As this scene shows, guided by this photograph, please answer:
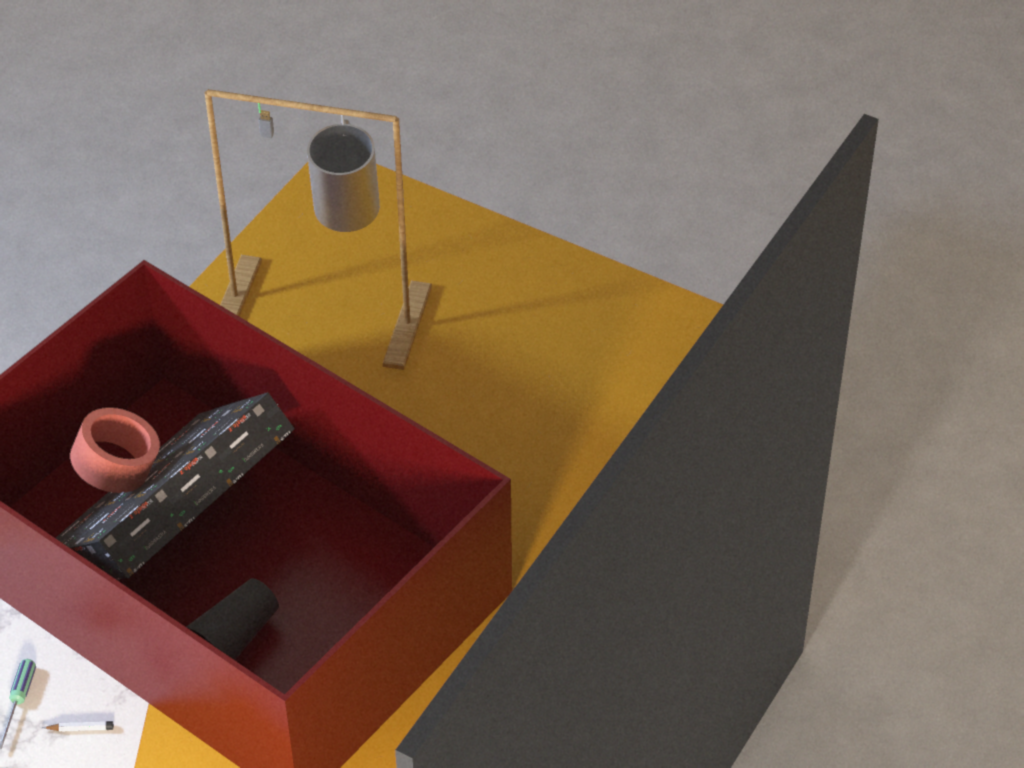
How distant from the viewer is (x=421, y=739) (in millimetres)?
2339

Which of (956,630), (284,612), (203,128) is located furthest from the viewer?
(203,128)

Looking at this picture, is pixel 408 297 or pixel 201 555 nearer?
pixel 201 555

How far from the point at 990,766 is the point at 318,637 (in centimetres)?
122.7

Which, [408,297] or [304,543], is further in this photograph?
[408,297]

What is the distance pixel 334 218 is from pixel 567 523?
702mm

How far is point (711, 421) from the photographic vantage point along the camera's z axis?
2.803 meters

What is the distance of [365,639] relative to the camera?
2.696 m

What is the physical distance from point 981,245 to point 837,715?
1096mm

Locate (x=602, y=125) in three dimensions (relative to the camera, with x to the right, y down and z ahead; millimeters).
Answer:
(175, -501, 4619)

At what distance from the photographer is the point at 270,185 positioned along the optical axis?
451.2 centimetres

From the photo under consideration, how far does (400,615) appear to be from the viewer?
107.93 inches

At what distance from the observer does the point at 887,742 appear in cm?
366.3

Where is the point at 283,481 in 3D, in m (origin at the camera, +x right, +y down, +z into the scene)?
(-0.297, 0.127, 3.096)

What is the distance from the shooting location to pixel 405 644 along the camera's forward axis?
9.154ft

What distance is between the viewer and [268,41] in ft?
15.734

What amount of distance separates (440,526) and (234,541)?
0.883ft
